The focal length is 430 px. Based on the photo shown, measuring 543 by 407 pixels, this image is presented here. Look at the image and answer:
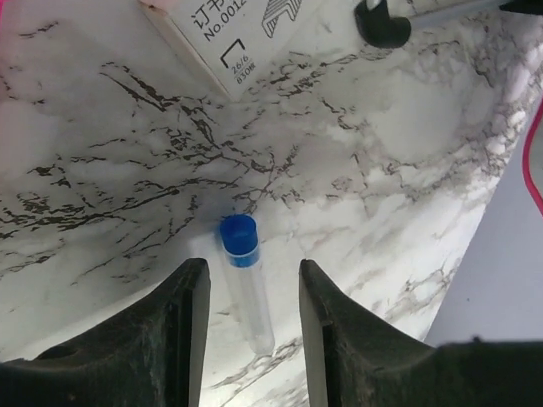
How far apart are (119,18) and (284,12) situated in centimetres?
4.0

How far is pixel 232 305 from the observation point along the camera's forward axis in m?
0.185

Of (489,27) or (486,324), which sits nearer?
(489,27)

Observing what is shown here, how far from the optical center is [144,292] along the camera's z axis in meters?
0.147

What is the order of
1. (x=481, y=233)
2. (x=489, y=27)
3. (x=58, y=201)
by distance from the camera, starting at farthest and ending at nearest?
(x=481, y=233)
(x=489, y=27)
(x=58, y=201)

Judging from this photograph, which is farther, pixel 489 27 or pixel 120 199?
pixel 489 27

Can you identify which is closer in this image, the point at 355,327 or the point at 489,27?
the point at 355,327

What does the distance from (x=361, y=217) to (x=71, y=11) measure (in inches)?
6.38

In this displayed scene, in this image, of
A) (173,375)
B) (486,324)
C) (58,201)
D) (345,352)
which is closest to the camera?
(345,352)

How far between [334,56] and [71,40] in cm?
8.7

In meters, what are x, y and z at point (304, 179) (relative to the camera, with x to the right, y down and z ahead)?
(0.013, -0.009, 0.174)

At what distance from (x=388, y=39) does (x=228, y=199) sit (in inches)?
3.21

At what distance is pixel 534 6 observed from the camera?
199mm

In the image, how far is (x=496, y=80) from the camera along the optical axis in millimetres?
243

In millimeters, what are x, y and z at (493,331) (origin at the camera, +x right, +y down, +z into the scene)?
(204, 118, 394)

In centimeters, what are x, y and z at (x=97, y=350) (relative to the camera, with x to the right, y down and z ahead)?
(-2.9, 2.5, 7.1)

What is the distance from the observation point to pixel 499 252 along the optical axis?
1.199 feet

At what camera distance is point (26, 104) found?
0.313 feet

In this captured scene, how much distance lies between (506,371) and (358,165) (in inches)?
6.53

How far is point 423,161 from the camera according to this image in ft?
0.763

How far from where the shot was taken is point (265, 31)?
10.9 cm

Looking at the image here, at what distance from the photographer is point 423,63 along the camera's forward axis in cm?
18.8

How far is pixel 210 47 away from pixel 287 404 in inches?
9.62
